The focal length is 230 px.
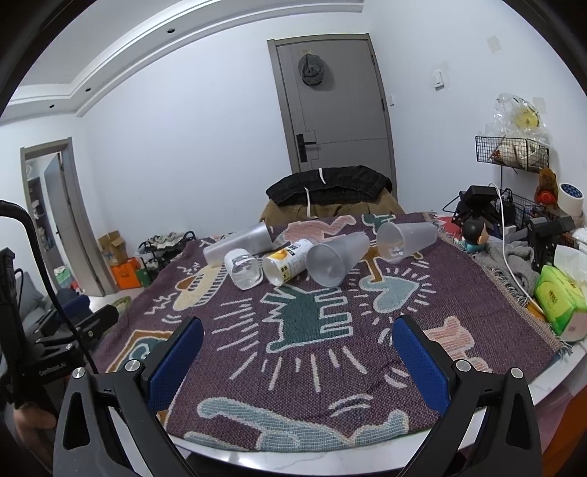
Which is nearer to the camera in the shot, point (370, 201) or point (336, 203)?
point (370, 201)

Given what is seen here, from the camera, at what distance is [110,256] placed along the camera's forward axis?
6.624 feet

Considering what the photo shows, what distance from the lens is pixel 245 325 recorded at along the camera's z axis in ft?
1.190

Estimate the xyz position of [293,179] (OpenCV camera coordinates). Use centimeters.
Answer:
(-1.3, -29.7, 88.9)

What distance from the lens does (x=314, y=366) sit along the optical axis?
26.6cm

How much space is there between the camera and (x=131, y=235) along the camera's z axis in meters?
2.044

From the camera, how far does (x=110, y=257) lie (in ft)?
6.651

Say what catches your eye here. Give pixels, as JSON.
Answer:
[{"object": "green tissue pack", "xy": [559, 299]}]

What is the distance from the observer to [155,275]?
199.1 centimetres

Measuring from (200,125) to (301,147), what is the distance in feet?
2.967

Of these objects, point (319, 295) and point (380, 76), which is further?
point (380, 76)

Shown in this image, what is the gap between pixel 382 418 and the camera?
0.583 ft

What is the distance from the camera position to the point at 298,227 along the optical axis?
670mm

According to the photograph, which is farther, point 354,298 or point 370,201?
point 370,201

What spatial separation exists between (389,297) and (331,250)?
132 mm

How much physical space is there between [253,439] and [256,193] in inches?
73.43

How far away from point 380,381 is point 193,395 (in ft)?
0.795

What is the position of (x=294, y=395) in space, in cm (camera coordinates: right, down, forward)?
(-0.3, 16.9, 23.0)
